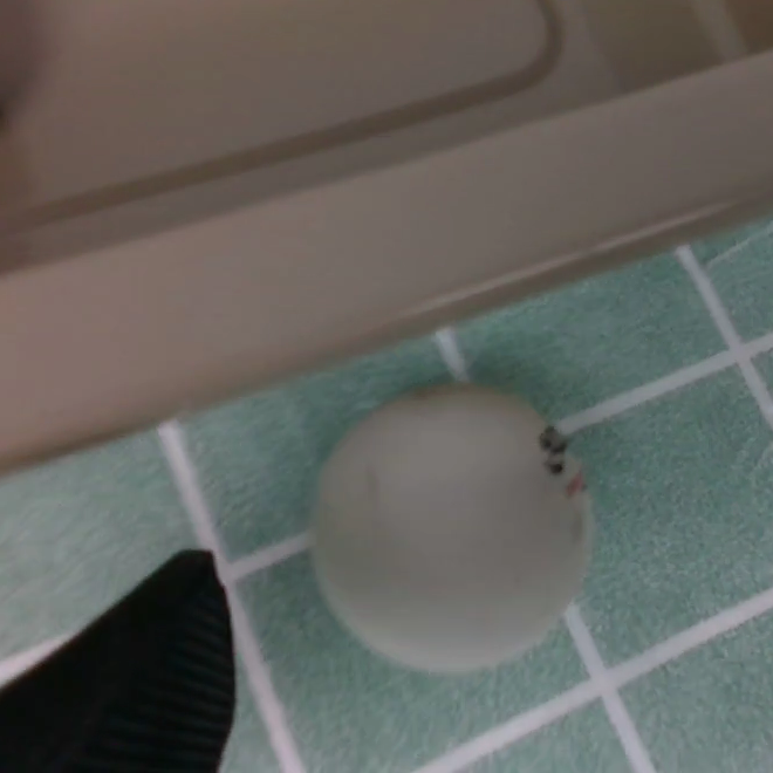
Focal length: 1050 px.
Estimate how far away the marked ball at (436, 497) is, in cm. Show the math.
Actual size ≈ 3.9 cm
Endpoints: (395, 399), (505, 662)
Apparent size = sqrt((505 - 395)^2 + (662 - 399)^2) = 285 px
Distance = focal length * actual size / apparent size = 1050 * 3.9 / 285 = 14.4 cm
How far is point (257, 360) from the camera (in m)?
0.08
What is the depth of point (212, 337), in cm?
8.1
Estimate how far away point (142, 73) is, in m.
0.19
